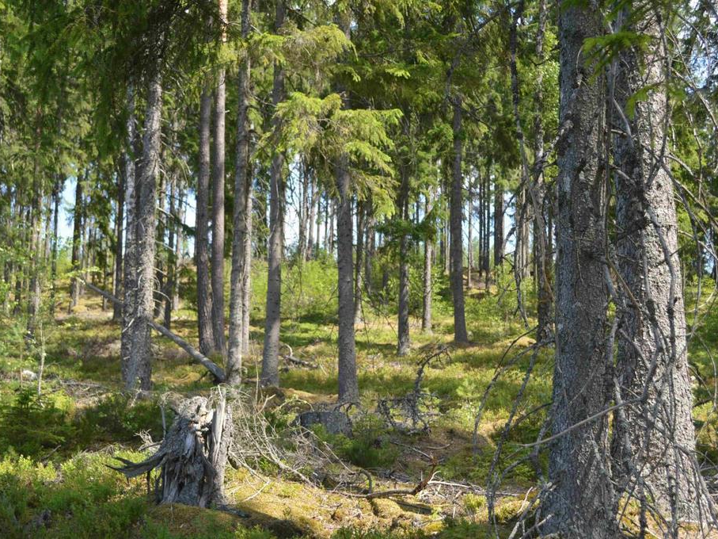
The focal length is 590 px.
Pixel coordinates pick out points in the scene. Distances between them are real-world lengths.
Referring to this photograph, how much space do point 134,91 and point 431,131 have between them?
11.1 m

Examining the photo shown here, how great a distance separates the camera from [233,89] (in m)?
19.3

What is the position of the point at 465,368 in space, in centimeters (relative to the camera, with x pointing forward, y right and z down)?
(1646, 295, 276)

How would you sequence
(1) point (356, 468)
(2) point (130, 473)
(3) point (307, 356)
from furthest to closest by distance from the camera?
(3) point (307, 356)
(1) point (356, 468)
(2) point (130, 473)

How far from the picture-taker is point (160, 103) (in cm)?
1098

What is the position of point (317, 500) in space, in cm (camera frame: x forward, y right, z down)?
(640, -45, 250)

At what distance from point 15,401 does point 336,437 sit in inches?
179

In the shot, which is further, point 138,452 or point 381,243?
point 381,243

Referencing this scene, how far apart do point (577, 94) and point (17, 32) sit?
47.6 feet

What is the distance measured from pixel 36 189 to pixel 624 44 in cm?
2527

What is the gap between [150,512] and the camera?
5.68 metres

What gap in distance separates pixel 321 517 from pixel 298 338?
17751mm

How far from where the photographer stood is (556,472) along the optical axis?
3.81 meters

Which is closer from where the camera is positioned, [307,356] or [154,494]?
[154,494]

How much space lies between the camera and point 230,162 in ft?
67.9

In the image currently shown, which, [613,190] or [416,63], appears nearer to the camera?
[613,190]

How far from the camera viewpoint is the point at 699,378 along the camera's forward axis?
13.6 feet

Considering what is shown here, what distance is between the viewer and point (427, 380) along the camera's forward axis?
49.3ft

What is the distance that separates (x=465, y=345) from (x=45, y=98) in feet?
47.5

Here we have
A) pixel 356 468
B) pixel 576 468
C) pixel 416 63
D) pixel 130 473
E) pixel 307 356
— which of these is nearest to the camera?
pixel 576 468

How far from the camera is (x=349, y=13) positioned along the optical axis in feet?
38.3

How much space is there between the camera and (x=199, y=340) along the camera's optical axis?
1822cm

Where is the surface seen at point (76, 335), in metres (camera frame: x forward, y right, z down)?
(22.68, -10.92, 2.55)
